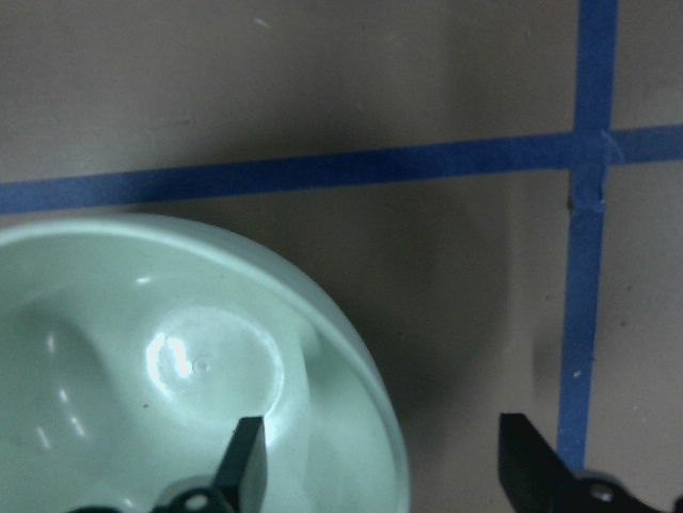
What's the distance to pixel (x=494, y=43) from the camera position? Answer in cm.

Approx. 13.5 centimetres.

please estimate depth for pixel (x=497, y=296)
Answer in cm.

Approx. 15.9 centimetres.

Would you say pixel (x=654, y=195) sits under 30 centimetres away from the camera? Return a boolean.

True

Give the range difference of pixel (x=167, y=433) relative to pixel (x=123, y=165). Answer in cm.

Approx. 2.7 centimetres.

Checking: how far is pixel (x=269, y=110) from my camera right now? Answer in cm.

Approx. 14.5 centimetres.

For this image, determine the depth of pixel (x=598, y=127). Answer in cm.

Approx. 14.0 centimetres.

In three-dimensional space, how far apart are pixel (x=123, y=165) and pixel (x=497, y=296)? Answer in cm.

Approx. 12.5 centimetres.

